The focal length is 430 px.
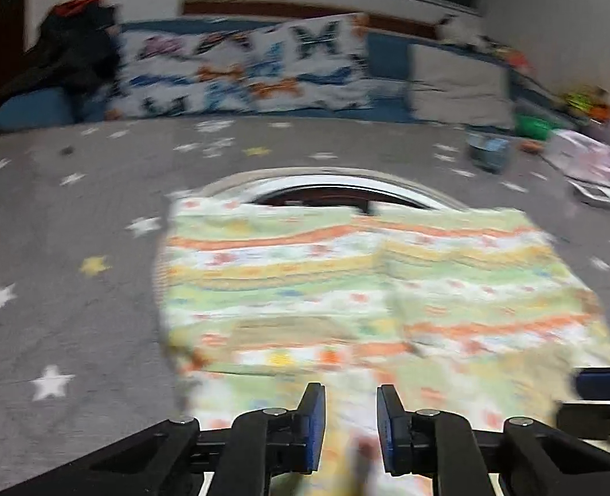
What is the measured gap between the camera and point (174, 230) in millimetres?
329

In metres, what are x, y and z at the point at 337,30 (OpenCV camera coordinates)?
(0.127, -1.029, 1.822)

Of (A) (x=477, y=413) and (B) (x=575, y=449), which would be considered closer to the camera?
(B) (x=575, y=449)

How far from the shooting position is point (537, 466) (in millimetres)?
64

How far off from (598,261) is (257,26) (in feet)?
5.971

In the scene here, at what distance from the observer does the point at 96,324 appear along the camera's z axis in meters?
0.238

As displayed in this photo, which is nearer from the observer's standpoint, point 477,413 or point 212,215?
point 477,413

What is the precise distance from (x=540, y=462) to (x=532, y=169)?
2.028ft

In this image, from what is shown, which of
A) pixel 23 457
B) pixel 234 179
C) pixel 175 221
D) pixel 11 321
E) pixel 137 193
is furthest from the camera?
pixel 234 179

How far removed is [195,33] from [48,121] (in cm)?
84.5

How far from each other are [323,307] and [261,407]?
97mm

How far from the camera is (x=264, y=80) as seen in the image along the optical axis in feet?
5.864

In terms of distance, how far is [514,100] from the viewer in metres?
2.166

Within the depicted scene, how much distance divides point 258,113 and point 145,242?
1582 millimetres

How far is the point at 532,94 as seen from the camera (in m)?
2.127

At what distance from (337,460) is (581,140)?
67.6 cm

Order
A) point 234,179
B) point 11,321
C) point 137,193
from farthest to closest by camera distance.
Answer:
point 234,179 > point 137,193 > point 11,321

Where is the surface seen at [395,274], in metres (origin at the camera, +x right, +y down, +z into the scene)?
(0.067, 0.019, 0.310)

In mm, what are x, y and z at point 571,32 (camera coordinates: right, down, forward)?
(1500, -1328, 1909)

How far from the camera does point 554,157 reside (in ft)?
2.038

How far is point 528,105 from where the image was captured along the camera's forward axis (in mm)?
2080

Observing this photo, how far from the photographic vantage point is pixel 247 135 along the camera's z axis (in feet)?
1.735

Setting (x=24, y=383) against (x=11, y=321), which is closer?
(x=24, y=383)
